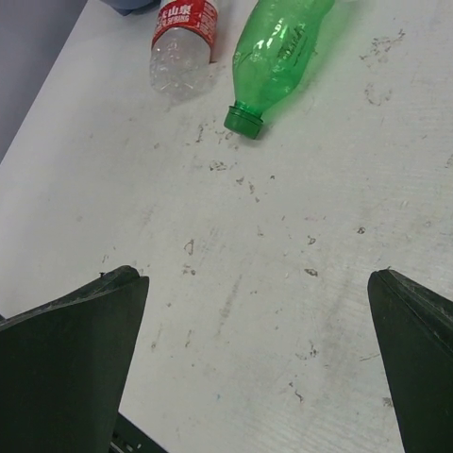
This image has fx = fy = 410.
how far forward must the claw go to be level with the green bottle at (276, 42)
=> Approximately 23.9 cm.
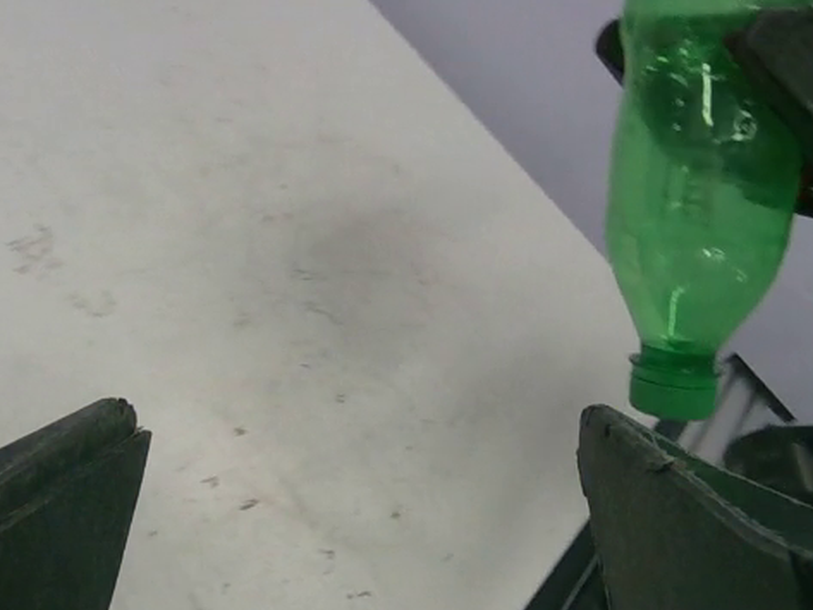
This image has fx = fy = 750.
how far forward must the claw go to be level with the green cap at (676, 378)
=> Approximately 7.0 cm.
